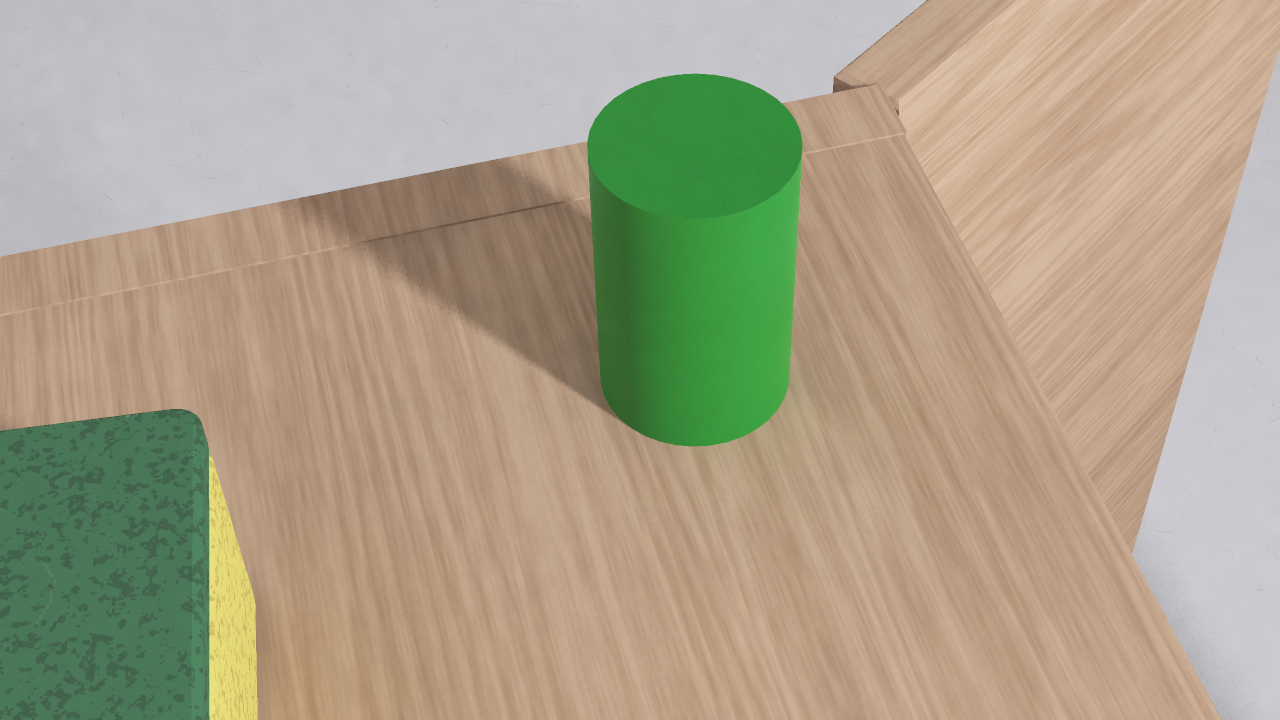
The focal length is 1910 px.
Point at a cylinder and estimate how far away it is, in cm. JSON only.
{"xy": [694, 255], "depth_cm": 24.8}
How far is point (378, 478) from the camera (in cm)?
27.5
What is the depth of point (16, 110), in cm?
218.2
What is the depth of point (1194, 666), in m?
1.66
